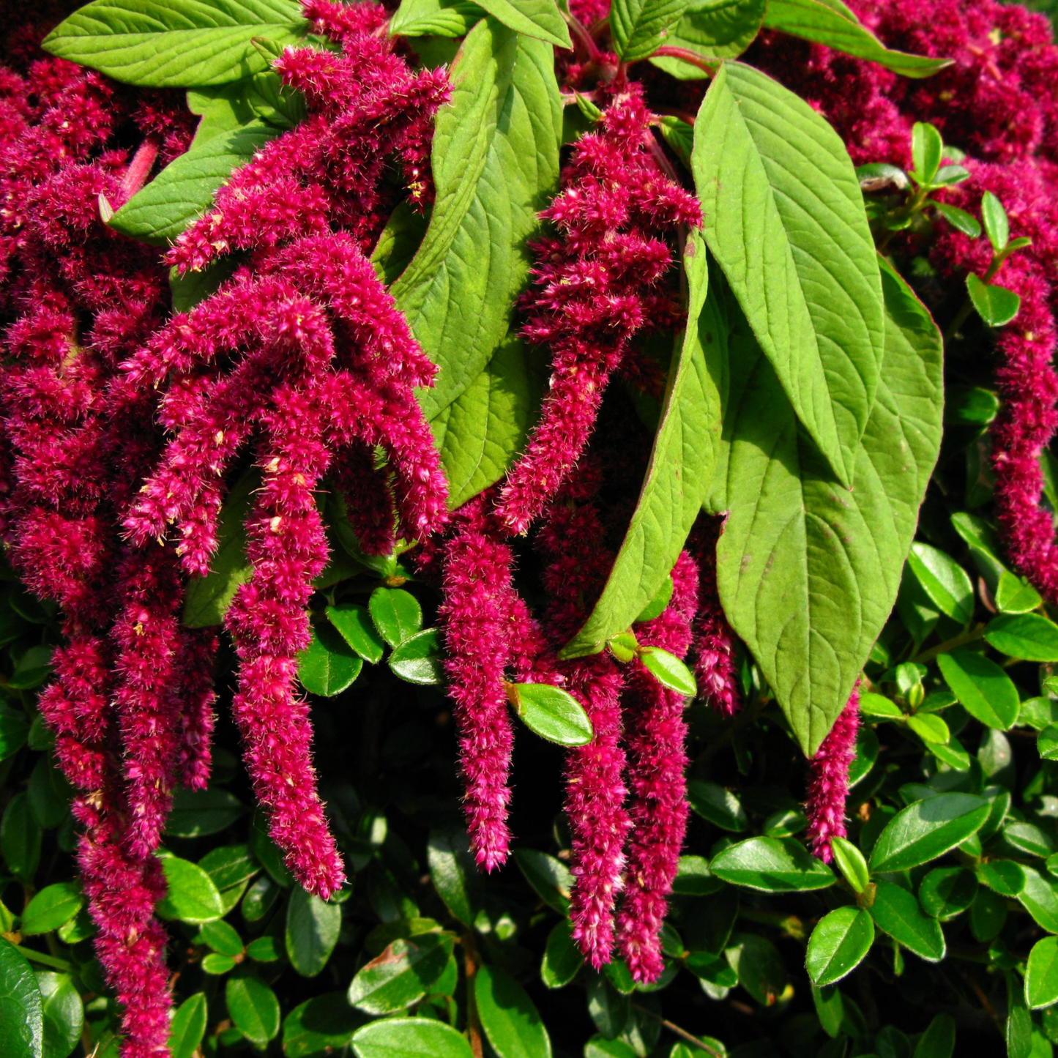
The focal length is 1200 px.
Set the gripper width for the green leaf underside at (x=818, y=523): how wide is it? 5.2 cm
